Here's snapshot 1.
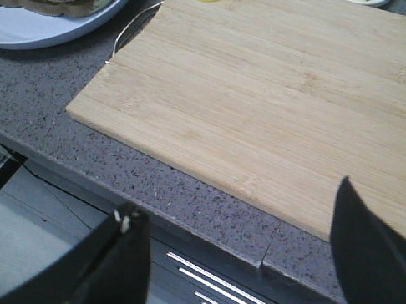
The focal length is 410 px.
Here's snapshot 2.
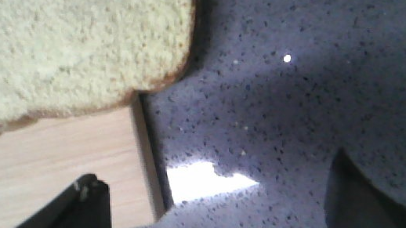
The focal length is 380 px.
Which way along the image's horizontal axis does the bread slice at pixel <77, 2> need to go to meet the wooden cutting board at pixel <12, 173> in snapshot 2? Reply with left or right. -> Left.
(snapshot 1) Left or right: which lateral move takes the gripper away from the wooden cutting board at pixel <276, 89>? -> Left.
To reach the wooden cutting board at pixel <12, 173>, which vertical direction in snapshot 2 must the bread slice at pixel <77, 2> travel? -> Down.
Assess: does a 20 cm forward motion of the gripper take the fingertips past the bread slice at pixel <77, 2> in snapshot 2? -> Yes.
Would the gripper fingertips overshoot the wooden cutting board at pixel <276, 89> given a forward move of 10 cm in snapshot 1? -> No.
